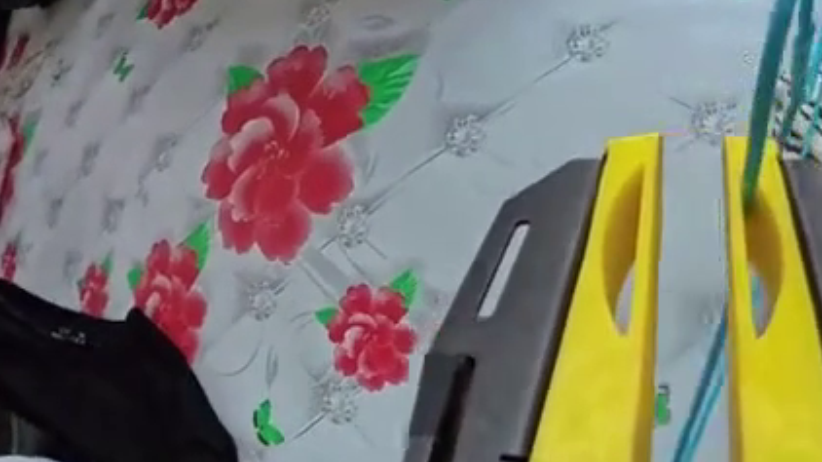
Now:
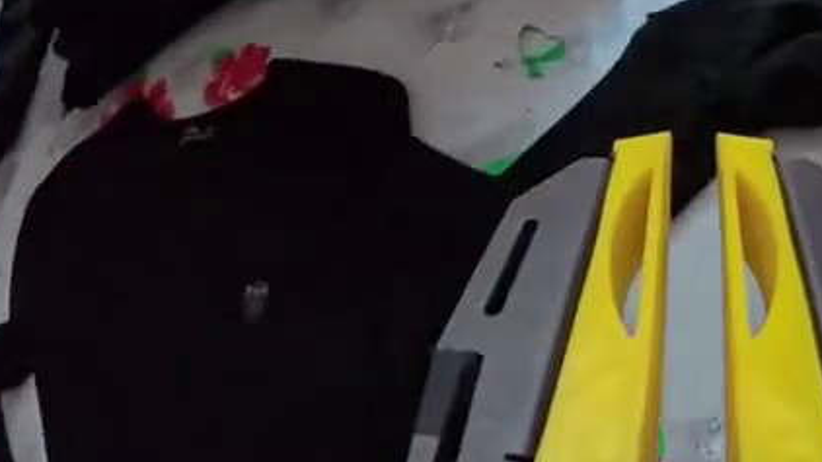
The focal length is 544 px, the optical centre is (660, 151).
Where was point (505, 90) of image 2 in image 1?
[420, 4]
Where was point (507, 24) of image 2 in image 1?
out of view
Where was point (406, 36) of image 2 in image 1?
out of view
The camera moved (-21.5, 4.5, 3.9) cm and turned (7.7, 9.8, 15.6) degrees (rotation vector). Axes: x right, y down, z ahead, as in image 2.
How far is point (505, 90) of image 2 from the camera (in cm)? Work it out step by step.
Same point in image 1: (420, 4)
Lens distortion: too large to triangulate
Depth ≈ 41.9 cm
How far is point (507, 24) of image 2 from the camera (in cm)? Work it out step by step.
Same point in image 1: out of view, so can't triangulate
Depth ≈ 44.9 cm
